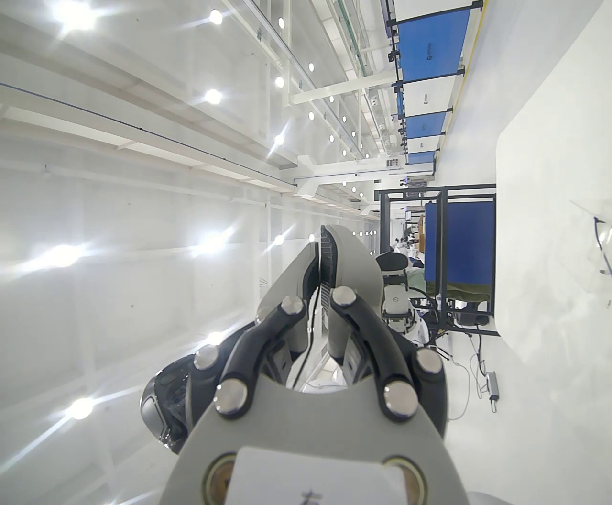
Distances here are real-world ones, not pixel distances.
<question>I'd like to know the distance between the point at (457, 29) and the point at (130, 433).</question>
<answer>That's roughly 689.9 centimetres.</answer>
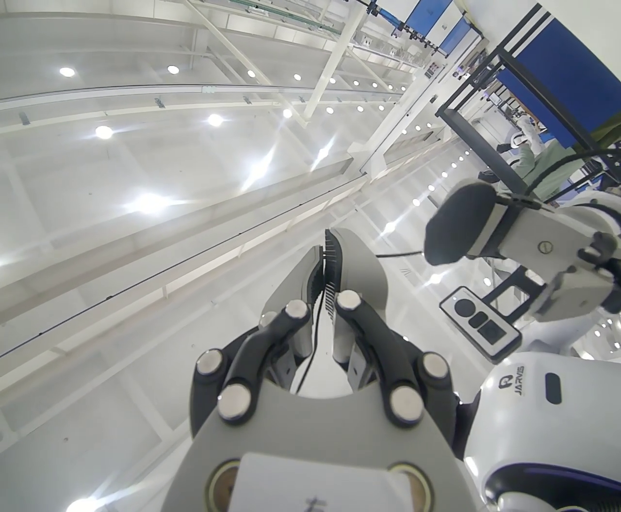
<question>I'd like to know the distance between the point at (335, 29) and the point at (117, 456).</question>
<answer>That's roughly 823.8 centimetres.</answer>
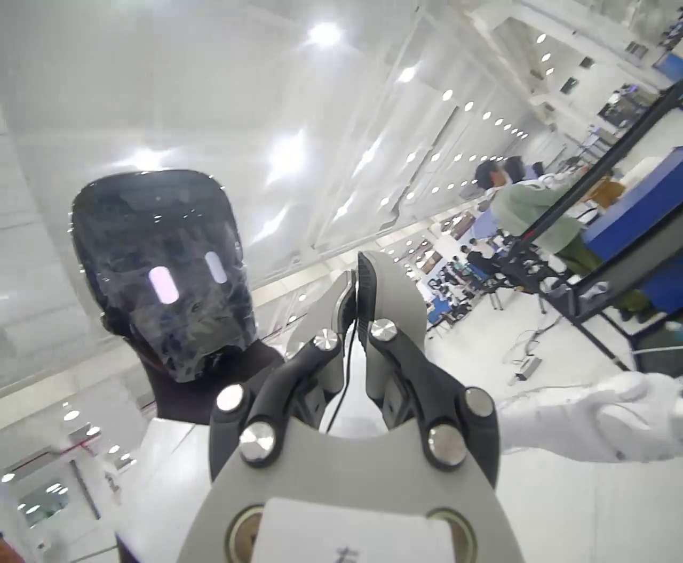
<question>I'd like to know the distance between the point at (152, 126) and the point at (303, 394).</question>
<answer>That's roughly 379.2 centimetres.</answer>
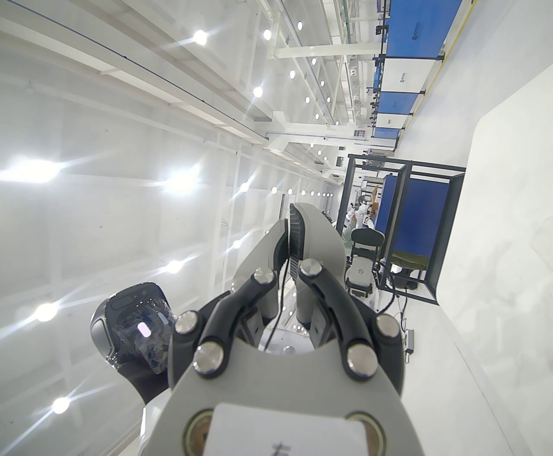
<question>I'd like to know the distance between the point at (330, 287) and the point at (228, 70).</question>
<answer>That's roughly 455.0 centimetres.</answer>
